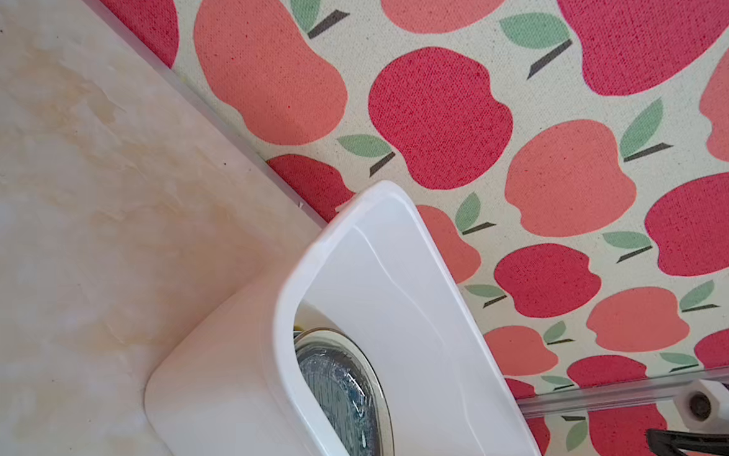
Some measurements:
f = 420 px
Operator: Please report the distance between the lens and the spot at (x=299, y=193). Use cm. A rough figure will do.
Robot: About 59 centimeters
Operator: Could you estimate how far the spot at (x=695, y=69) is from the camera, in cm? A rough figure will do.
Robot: About 48 centimeters
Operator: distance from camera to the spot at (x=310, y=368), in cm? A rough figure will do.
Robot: About 37 centimeters
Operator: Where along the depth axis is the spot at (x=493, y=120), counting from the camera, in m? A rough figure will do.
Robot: About 0.52 meters
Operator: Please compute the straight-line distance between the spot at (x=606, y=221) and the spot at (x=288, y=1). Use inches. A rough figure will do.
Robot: About 19 inches
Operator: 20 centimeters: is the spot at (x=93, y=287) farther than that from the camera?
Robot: Yes
